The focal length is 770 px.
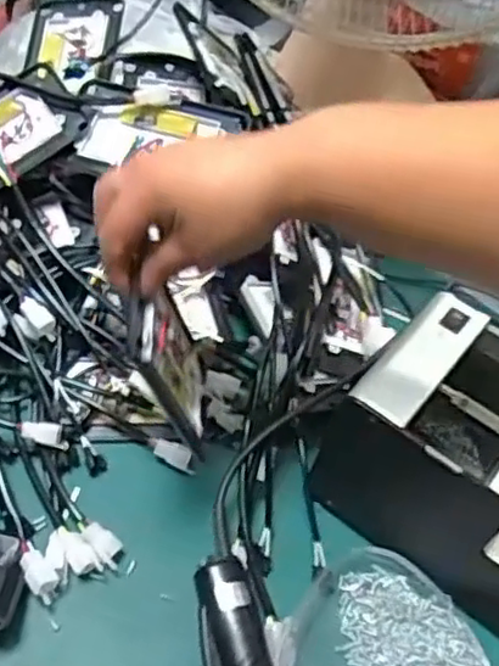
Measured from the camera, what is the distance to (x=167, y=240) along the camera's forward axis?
17.06 inches

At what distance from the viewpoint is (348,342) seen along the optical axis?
0.680 metres

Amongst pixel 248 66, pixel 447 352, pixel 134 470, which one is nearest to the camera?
pixel 447 352

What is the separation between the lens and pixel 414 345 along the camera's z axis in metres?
0.539

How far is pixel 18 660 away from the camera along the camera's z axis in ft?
1.665

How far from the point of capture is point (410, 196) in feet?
1.301

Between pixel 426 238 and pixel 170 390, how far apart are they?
0.182 meters

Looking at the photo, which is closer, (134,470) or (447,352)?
(447,352)

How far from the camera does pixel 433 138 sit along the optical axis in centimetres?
38.9

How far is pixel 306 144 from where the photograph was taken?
40.5 centimetres

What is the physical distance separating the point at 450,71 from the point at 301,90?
0.169 m

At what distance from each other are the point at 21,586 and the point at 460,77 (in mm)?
743

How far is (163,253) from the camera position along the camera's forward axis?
0.438m

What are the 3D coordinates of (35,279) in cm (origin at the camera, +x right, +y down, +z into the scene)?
(-18.5, -4.5, 64.6)

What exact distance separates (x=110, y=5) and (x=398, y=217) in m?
0.488

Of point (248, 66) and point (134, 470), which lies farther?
point (248, 66)

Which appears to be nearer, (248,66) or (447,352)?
(447,352)

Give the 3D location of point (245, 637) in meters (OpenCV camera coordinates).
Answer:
(-0.004, 0.206, 0.503)

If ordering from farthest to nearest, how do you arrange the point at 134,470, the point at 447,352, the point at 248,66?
the point at 248,66 → the point at 134,470 → the point at 447,352

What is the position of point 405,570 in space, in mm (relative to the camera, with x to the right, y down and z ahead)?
(116, 180, 581)

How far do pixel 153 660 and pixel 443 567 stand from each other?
0.736 feet

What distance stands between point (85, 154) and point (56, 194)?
45 mm

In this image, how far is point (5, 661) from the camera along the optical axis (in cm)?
50.6
